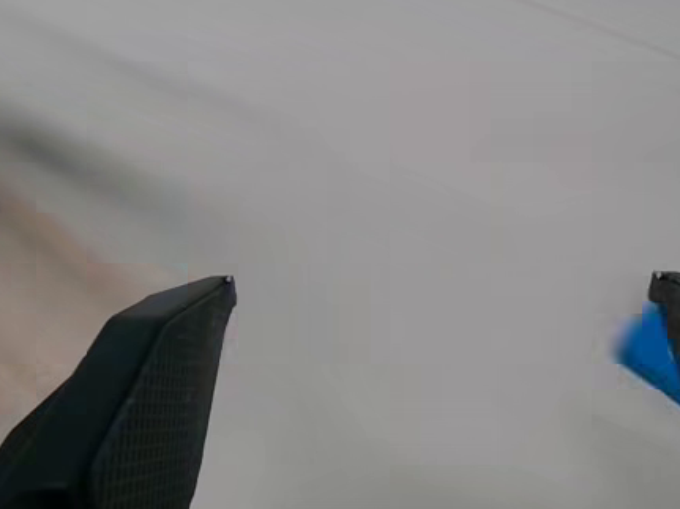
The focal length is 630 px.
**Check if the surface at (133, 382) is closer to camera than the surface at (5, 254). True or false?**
true

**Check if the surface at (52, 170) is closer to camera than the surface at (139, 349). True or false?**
false

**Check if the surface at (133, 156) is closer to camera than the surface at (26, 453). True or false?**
false

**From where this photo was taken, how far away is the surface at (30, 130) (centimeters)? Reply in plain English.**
It's about 27 centimeters away.

